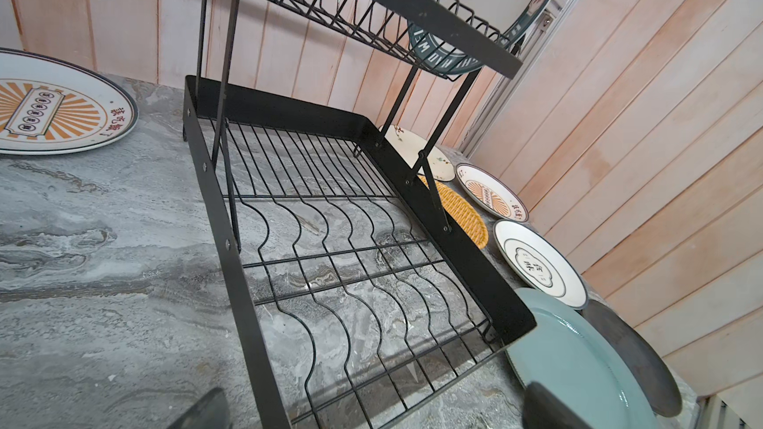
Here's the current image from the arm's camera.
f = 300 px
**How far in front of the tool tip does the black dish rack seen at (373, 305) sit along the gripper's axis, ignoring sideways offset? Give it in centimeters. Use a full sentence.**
Ignoring sideways offset, the black dish rack is ahead of the fingertips along the gripper's axis by 20.0 cm.

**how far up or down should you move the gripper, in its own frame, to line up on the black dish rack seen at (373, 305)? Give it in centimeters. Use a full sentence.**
The gripper's vertical error to the black dish rack seen at (373, 305), expressed in its own frame, is 12.9 cm down.

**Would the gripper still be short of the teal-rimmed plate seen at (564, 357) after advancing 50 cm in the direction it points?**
No

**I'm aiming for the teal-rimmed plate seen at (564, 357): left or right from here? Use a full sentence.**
With respect to the fingers, the teal-rimmed plate seen at (564, 357) is located on the right.

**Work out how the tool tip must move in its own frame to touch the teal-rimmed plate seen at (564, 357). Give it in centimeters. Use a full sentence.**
The hand-frame displacement from the fingertips to the teal-rimmed plate seen at (564, 357) is 26.0 cm to the right, 23.3 cm down and 22.4 cm forward.

